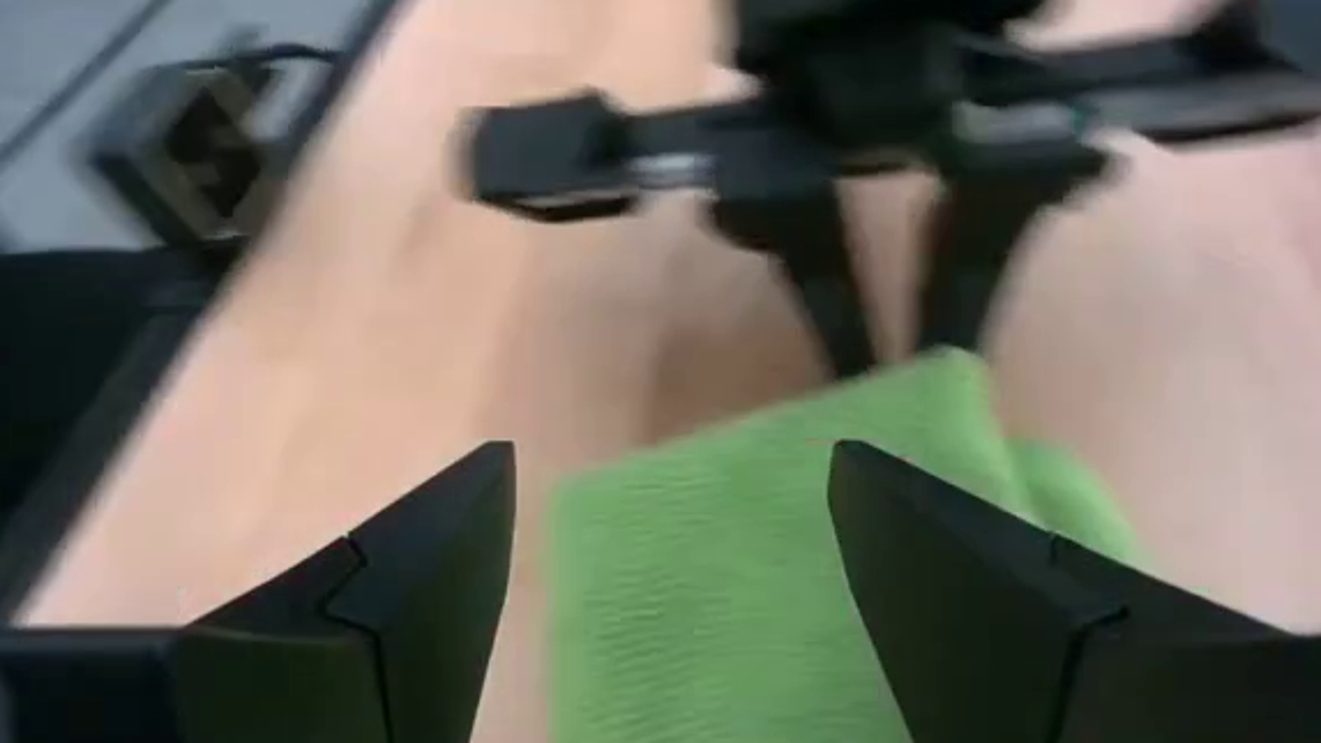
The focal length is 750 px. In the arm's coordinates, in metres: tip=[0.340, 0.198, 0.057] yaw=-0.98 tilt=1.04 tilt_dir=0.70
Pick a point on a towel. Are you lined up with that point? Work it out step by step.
Towel: at (805, 545)
Where the gripper would land if lowered vertically: (712, 569)
Gap right in the picture ~ 0.017 m
Gap up in the picture ~ 0.002 m
Picture right, in the arm's axes = (cos(yaw), sin(yaw)) = (cos(-0.98), sin(-0.98)) = (0.557, -0.830)
Picture up, in the arm's axes = (-sin(yaw), cos(yaw)) = (0.830, 0.557)
Move = gap right * picture right + gap up * picture up = 0.017 * (0.557, -0.830) + 0.002 * (0.830, 0.557) = (0.011, -0.013) m
New position = tip + move = (0.340, 0.198) + (0.011, -0.013) = (0.351, 0.185) m
Distance to move = sqrt(0.011**2 + (-0.013)**2) = 0.017 m
Lined up (within 0.02 m)? 0.017 < 0.02, so yes
